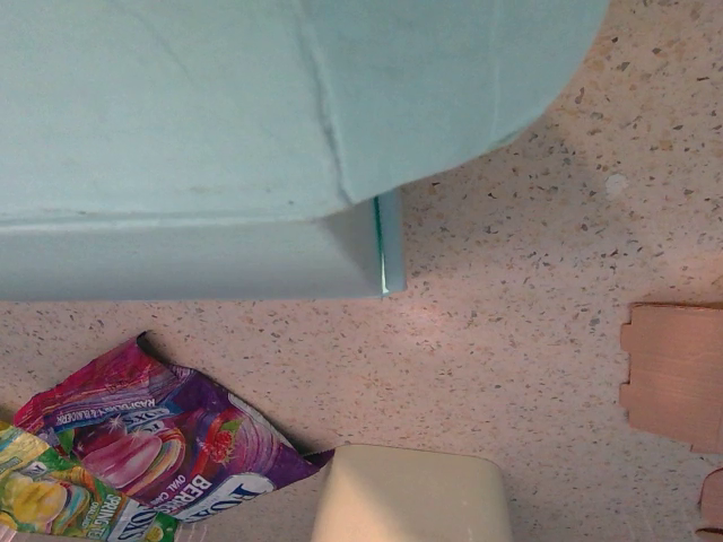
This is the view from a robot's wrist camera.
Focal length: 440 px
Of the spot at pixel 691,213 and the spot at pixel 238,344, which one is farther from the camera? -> spot at pixel 238,344
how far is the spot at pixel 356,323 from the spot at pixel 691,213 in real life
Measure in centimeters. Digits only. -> 14.4
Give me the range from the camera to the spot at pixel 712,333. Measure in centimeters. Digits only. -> 18.0
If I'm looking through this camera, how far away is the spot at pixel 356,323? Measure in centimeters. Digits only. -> 21.7
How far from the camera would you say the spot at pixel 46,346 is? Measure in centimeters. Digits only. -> 25.8
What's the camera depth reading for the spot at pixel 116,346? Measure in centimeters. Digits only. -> 25.0
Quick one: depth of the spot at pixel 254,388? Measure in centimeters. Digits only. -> 26.3
